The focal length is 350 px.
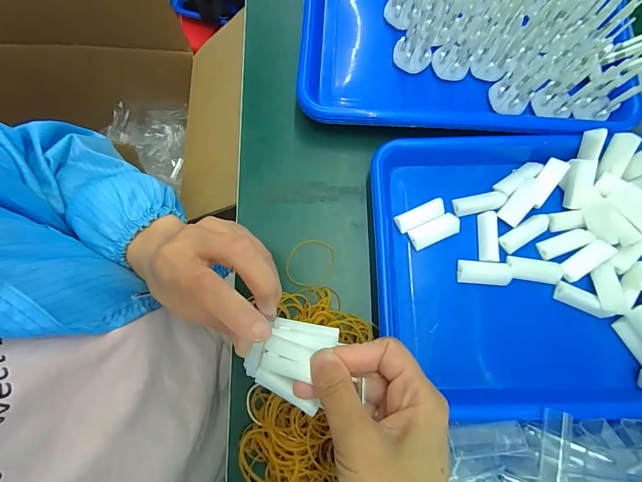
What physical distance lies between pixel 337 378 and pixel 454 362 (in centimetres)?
16.3

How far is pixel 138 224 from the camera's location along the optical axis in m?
0.273

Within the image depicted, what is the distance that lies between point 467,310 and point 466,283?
0.025 meters

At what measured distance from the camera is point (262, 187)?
0.347m

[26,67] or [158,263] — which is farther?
[26,67]

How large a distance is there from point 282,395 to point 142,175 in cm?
21.5

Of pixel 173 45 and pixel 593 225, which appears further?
pixel 173 45

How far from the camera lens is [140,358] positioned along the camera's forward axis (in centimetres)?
24.5

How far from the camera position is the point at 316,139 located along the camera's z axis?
36.9 cm

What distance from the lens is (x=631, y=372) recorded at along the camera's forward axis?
30.8 centimetres

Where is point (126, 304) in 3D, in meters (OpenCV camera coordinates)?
(-0.139, 0.045, 0.248)

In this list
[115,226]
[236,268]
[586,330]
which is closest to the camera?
[236,268]

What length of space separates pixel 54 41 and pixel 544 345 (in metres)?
0.879

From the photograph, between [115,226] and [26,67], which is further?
[26,67]

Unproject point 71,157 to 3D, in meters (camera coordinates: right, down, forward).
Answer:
(-0.235, -0.078, 0.327)

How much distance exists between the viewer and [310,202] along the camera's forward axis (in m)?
0.348

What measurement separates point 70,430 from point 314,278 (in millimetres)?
204

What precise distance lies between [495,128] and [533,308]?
173 millimetres

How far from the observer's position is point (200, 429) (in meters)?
0.302

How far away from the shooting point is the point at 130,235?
269 millimetres

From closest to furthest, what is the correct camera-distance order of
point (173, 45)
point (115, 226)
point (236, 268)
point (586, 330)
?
point (236, 268) → point (115, 226) → point (586, 330) → point (173, 45)

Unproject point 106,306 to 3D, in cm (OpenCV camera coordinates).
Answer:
(-14.3, 4.4, 23.2)

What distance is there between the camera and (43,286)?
20.0 cm
